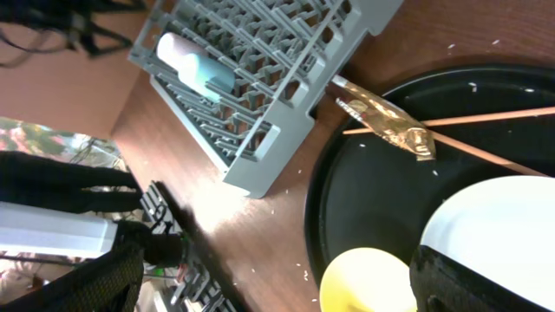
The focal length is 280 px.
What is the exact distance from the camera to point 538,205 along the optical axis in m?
0.269

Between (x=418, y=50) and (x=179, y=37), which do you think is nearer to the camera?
(x=418, y=50)

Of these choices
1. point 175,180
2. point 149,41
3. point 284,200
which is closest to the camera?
point 284,200

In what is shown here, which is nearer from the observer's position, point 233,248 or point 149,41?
point 233,248

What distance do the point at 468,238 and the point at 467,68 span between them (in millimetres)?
192

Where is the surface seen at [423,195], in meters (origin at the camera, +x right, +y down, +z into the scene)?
(0.178, 0.048, 0.336)

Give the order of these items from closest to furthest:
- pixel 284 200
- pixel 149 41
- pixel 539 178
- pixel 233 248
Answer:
pixel 539 178 → pixel 284 200 → pixel 233 248 → pixel 149 41

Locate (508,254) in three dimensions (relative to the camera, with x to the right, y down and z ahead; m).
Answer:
(0.233, 0.099, 0.277)

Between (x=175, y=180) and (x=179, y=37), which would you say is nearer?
(x=179, y=37)

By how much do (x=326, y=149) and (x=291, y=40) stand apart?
0.704 feet

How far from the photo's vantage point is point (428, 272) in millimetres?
84

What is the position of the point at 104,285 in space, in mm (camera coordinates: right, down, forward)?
(-45, 35, 74)

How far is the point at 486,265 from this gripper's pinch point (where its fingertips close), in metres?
0.300

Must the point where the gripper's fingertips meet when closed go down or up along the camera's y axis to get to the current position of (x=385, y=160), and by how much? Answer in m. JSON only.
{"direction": "up", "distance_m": 0.027}

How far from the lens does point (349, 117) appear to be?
1.375ft

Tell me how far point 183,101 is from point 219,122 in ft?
0.386

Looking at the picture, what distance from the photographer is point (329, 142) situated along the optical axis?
0.406 m

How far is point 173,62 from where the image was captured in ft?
1.850

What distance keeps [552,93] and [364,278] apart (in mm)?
278

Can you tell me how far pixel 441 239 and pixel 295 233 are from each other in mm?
198

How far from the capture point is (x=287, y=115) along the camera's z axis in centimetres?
40.3

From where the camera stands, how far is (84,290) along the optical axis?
67mm

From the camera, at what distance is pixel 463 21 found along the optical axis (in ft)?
1.156

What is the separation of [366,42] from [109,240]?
491 mm

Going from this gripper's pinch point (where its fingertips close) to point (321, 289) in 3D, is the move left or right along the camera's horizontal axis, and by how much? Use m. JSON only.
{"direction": "right", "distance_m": 0.055}

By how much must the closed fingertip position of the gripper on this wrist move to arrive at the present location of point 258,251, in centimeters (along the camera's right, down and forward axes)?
(-2.6, 12.5, 36.9)

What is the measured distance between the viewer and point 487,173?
0.303 metres
